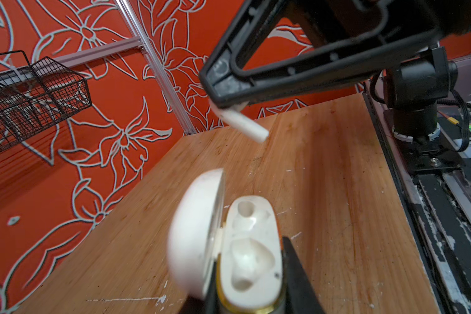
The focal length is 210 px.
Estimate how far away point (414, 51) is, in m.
0.09
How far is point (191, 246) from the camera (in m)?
0.06
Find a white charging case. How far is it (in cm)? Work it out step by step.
Position in the image: (245, 243)
Edge pixels: (172, 219), (281, 260)
Size in the image = sqrt((281 - 172)^2 + (260 - 219)^2) = 116 px
Actual size ≈ 3.8 cm
Depth = focal length * actual size / size in the image = 210 * 3.8 / 116 = 6.9 cm
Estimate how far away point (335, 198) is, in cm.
34.2
